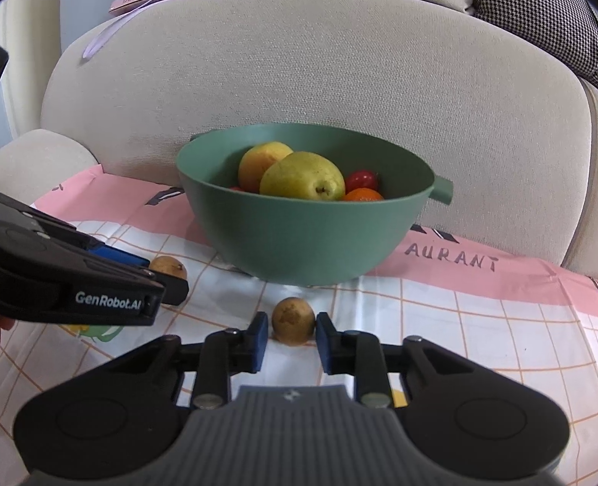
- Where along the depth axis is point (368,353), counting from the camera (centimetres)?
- Approximately 8 centimetres
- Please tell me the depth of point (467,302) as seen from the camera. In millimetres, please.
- Approximately 193 millimetres
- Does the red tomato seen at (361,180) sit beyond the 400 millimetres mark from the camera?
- Nope
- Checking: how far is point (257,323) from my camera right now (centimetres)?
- Approximately 12 centimetres
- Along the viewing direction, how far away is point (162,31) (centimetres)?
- Approximately 28 centimetres
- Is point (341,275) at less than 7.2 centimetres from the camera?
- Nope
